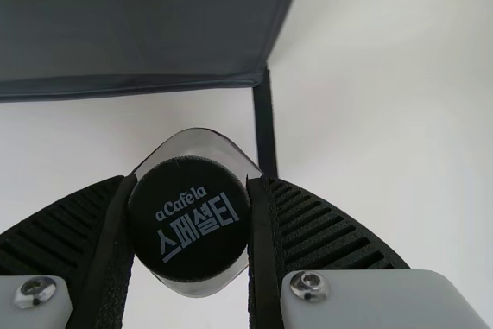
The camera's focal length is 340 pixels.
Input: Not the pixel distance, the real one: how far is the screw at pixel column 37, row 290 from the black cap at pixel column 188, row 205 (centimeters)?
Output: 4.4 cm.
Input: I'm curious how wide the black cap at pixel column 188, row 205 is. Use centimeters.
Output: 3.5 cm.
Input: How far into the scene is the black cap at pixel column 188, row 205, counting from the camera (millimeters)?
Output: 97 mm.
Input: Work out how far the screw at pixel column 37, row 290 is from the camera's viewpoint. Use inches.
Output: 2.4 in.
